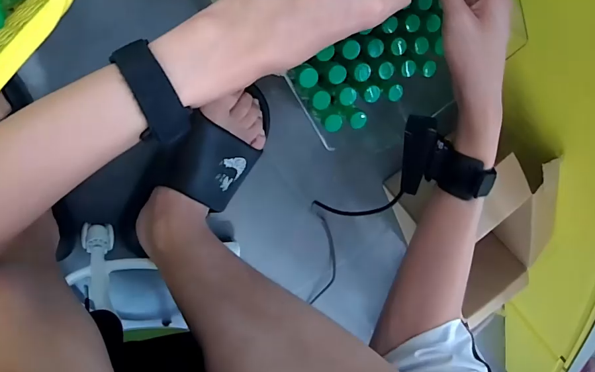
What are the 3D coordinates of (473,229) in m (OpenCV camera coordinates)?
(0.159, 0.042, 0.341)

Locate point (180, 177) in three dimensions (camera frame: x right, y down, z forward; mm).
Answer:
(-132, -8, 451)

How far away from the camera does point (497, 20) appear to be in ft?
0.931

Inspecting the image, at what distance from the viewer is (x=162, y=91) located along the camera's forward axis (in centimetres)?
21.5

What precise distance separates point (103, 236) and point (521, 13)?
593 mm

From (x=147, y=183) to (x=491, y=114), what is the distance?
0.403 metres

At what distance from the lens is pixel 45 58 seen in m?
0.393

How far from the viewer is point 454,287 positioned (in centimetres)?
34.7

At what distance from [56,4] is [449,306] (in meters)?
0.384

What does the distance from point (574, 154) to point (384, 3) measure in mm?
443

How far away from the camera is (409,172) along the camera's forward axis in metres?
0.374

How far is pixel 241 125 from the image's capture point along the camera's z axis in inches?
18.88

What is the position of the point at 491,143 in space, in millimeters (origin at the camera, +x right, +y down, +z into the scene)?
(166, -31, 318)

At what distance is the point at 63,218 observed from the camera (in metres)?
0.482

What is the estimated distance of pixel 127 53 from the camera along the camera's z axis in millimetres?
216

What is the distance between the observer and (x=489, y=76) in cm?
29.6
